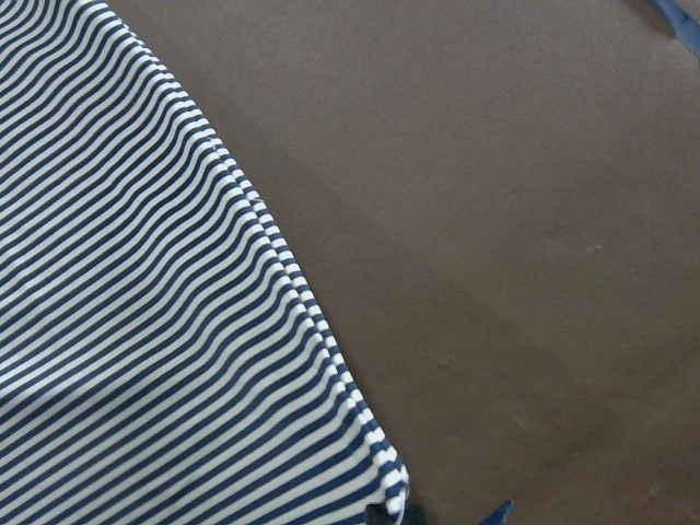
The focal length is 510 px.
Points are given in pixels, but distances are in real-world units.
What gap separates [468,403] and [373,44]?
16.0 centimetres

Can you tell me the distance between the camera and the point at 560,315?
19.8 cm

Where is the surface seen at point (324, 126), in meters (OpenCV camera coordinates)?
(-0.012, -0.060, 0.225)

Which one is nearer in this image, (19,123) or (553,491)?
(553,491)

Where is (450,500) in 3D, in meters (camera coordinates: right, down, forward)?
(0.038, 0.092, 0.195)

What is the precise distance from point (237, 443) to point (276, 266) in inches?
2.68

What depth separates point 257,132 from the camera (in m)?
0.230

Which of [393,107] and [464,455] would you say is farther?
[393,107]

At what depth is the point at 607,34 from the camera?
21.2cm

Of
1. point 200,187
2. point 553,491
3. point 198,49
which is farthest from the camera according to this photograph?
point 198,49

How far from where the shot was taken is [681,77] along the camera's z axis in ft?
0.672

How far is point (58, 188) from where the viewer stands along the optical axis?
234mm

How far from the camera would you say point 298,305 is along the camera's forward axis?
0.628 ft

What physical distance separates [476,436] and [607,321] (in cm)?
6.8

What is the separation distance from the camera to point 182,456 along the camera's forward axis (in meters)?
0.195

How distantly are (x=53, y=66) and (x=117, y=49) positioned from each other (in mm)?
40

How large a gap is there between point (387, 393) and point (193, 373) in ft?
0.256

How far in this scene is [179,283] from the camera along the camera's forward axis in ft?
0.693

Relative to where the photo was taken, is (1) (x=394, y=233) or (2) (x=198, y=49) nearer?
(1) (x=394, y=233)

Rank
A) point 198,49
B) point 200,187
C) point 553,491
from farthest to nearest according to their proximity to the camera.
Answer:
1. point 198,49
2. point 200,187
3. point 553,491

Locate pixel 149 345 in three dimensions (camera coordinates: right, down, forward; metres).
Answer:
(-0.084, 0.035, 0.210)

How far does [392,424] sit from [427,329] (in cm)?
4.0

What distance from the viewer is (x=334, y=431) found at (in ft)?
0.591
